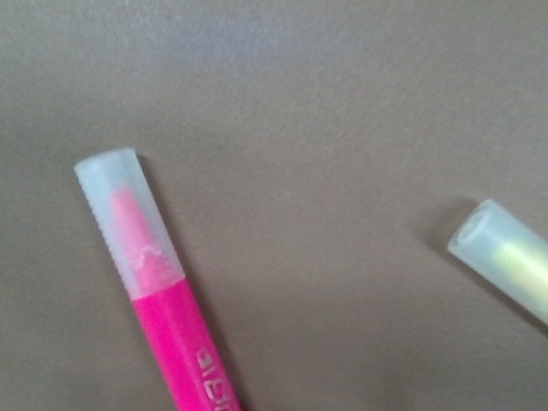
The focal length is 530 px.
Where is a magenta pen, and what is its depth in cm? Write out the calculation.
Location: (112, 177)
Edge pixels: (170, 389), (222, 367)
Size in pixels = sqrt((222 - 170)**2 + (389 - 367)**2) = 56 px
Real size ~ 1.4 cm
Distance from the camera = focal length * real size / size in pixels = 530 * 1.4 / 56 = 13.2 cm
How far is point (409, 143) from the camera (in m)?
0.13
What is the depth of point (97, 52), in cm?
13.1
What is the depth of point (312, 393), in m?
0.14
